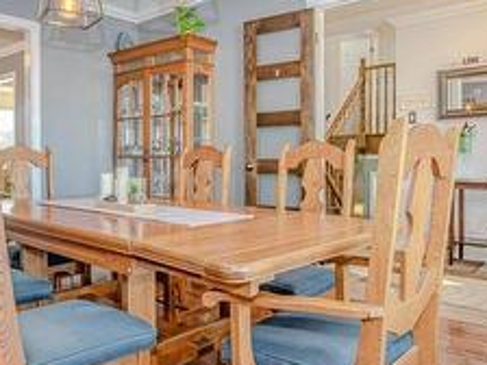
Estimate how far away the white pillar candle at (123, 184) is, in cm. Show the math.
Edge pixels: (122, 166), (122, 203)
Actual span: about 18.7 cm
Span in pixels = 203 - 166 = 37 px
Focal length: about 470 px
Depth = focal length * actual span / span in pixels = 470 * 18.7 / 37 = 237.5 cm
